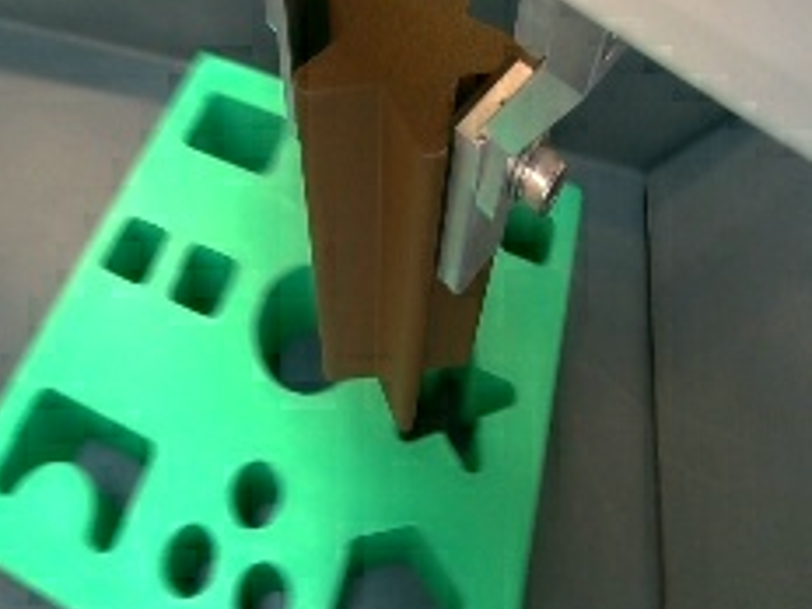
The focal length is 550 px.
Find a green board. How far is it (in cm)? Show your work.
Pixel: (169, 463)
Edge pixels: (48, 324), (534, 504)
Size in the image = √((534 − 48)² + (504 − 324)²) = 518 px
Physical size ≈ 22.5 cm
Depth = focal length × physical size / size in the image = 550 × 22.5 / 518 = 23.9 cm
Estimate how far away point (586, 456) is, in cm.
28.3
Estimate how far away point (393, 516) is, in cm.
22.0
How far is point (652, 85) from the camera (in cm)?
32.3
